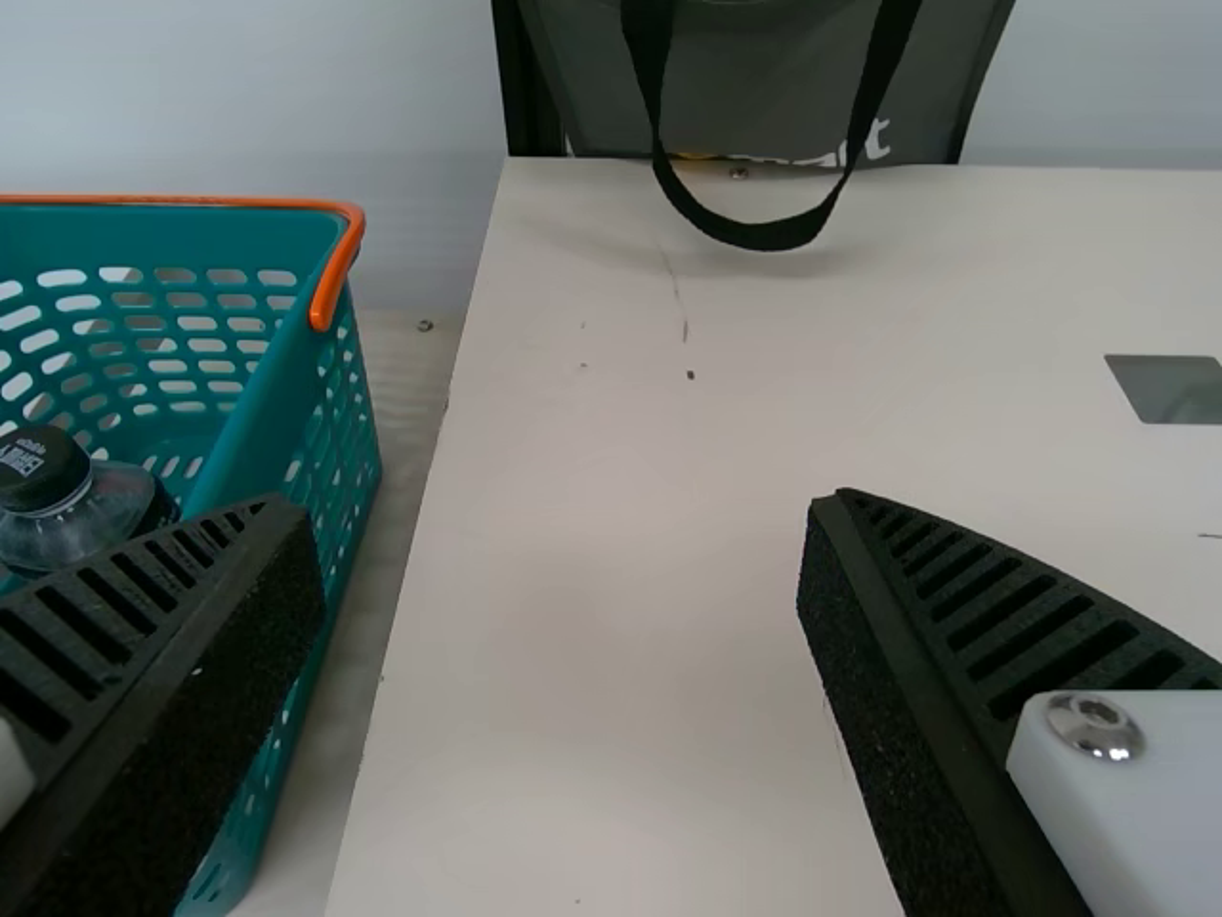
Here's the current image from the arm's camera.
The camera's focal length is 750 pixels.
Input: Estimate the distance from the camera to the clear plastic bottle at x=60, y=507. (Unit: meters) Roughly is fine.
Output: Roughly 0.34 metres.
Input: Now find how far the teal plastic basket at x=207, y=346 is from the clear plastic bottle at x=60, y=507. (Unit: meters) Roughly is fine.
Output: Around 0.20 metres.
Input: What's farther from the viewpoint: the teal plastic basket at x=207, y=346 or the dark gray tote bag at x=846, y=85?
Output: The teal plastic basket, it's more distant.
